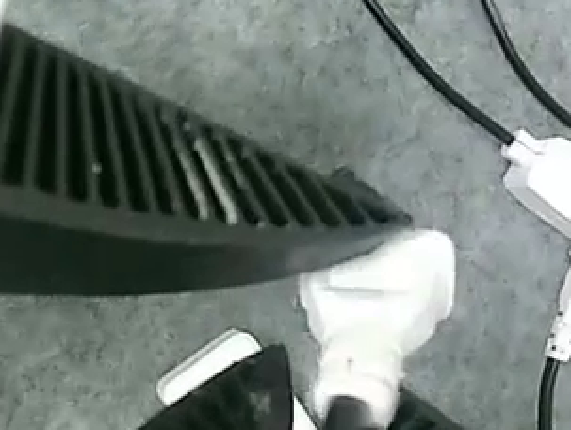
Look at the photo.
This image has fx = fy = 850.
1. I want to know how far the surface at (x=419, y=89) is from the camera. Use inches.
11.0in
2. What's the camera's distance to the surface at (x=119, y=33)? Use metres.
0.261m
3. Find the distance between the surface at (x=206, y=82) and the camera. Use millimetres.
265mm
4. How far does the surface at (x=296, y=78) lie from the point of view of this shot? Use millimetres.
271mm
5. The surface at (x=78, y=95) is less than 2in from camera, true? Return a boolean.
false
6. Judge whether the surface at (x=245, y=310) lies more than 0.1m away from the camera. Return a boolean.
true
